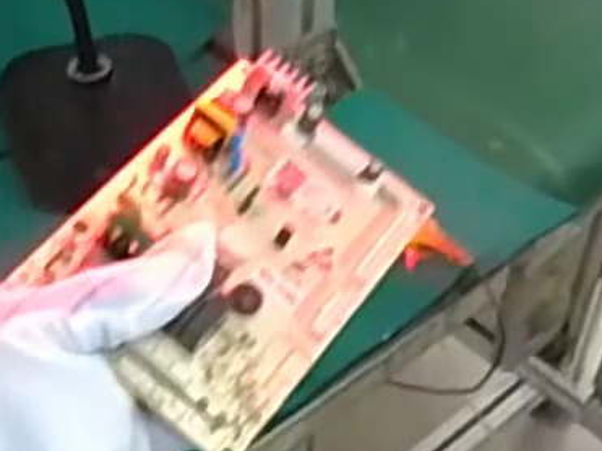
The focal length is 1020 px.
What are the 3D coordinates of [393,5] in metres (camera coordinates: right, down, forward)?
(0.057, -0.136, 0.637)

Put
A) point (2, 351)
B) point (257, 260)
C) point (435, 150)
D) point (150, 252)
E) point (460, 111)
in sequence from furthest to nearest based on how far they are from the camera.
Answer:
point (460, 111) → point (435, 150) → point (257, 260) → point (150, 252) → point (2, 351)

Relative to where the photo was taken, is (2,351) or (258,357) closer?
(2,351)

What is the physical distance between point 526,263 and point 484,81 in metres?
0.14

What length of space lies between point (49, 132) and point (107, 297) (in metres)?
0.24

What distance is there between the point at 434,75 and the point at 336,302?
24.7cm

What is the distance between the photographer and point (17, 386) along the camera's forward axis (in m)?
0.31

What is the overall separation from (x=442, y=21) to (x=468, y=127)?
3.54 inches

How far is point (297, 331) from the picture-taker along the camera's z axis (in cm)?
37.4

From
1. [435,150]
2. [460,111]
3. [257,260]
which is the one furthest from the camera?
[460,111]

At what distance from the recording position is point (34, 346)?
1.015 ft

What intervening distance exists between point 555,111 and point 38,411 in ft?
1.18

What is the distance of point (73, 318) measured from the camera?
0.32 m

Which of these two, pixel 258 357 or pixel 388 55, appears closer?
pixel 258 357

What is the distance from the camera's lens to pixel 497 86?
0.58 metres

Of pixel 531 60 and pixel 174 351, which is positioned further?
pixel 531 60

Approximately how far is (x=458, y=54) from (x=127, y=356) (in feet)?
1.09

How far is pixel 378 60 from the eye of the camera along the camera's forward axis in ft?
1.98

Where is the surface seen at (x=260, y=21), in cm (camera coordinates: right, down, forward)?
(-2.2, -11.1, 55.2)

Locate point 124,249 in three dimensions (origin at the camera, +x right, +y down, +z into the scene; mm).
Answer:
(-61, 8, 347)

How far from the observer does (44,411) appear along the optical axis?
12.25 inches

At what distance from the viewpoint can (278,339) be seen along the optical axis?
370 millimetres

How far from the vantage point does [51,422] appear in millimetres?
312
